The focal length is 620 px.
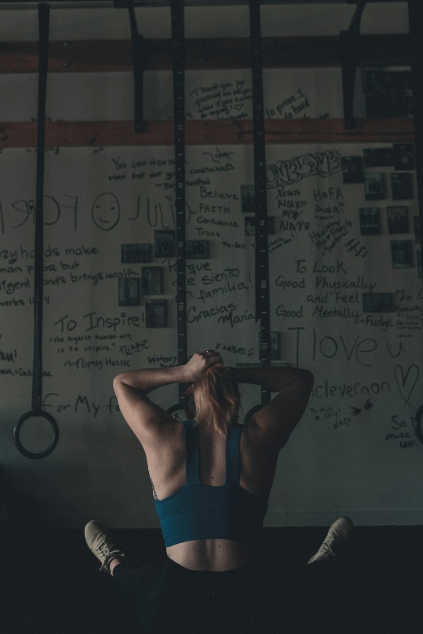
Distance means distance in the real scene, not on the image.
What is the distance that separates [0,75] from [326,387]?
2.30 meters

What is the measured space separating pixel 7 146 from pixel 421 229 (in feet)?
6.72

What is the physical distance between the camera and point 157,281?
119 inches

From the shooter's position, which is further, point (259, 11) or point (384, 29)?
point (384, 29)

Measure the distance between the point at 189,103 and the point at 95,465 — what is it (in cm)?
186

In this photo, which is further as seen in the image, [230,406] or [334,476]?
[334,476]

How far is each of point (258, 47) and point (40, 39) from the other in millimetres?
990

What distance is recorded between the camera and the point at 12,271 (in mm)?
3049

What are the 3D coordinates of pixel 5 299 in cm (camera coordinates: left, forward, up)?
(101, 304, 9)

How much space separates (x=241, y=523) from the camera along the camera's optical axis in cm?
163

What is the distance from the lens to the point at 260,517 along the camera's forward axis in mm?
1677

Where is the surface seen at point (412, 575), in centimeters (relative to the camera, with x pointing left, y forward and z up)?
(-75, 238, -97)

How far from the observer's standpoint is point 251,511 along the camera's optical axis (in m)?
1.64

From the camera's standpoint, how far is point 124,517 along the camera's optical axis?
117 inches

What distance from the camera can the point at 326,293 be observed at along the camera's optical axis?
120 inches

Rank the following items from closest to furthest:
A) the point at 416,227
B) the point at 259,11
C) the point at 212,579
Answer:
the point at 212,579
the point at 259,11
the point at 416,227

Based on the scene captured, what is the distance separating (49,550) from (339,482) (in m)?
1.35

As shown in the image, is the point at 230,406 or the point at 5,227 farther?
the point at 5,227

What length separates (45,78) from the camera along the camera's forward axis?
2.68m

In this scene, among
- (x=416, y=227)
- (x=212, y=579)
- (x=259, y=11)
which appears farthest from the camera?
(x=416, y=227)

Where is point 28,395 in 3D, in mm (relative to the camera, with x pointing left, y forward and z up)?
(886, 3010, -376)

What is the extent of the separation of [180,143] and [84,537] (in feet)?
5.95

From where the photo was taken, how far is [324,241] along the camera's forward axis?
10.0 ft
